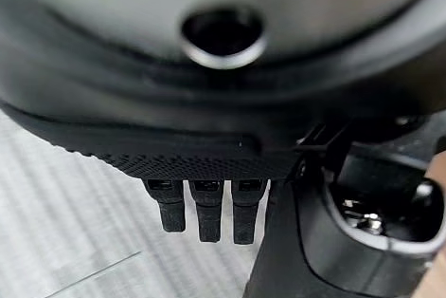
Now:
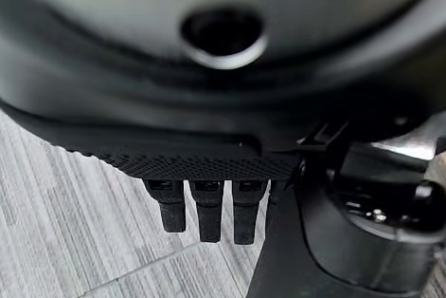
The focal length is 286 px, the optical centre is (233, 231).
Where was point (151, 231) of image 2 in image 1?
[70, 251]
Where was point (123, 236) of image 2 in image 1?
[37, 258]
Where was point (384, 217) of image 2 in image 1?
on the gripper
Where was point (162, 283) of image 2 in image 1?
out of view
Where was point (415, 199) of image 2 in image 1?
on the gripper
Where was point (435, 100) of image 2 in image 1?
on the gripper
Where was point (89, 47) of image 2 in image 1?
on the gripper
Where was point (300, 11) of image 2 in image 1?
on the gripper
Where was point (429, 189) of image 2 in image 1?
on the gripper
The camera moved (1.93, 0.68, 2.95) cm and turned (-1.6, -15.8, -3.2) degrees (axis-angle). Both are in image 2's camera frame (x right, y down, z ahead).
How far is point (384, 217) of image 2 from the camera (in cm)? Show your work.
Match in image 1: it moves with the camera, so can't triangulate
Depth by eye ≈ 5.3 cm
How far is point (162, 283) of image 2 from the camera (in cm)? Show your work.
Match in image 1: out of view, so can't triangulate
Depth by eye ≈ 60.6 cm
